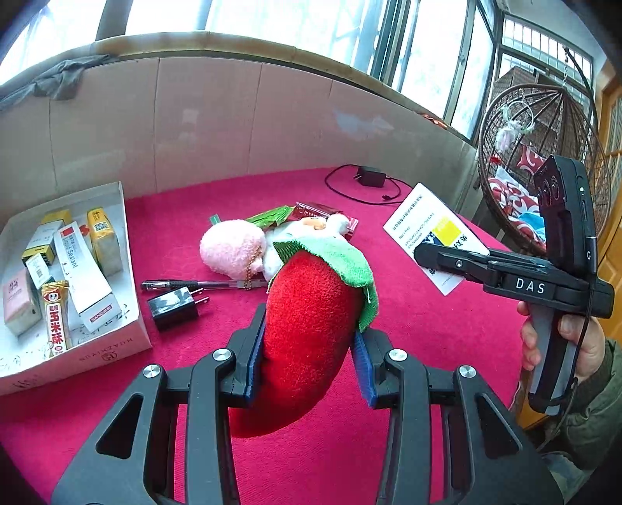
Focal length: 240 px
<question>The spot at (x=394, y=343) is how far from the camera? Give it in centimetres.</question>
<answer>22.0</answer>
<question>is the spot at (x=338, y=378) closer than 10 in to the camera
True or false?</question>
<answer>true</answer>
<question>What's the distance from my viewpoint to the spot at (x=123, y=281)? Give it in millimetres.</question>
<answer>203</answer>
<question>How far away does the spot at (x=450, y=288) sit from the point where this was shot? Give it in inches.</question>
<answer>6.5</answer>
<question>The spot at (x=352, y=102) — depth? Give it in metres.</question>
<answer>0.546</answer>
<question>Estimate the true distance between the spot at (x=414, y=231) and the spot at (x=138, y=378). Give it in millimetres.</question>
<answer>200</answer>
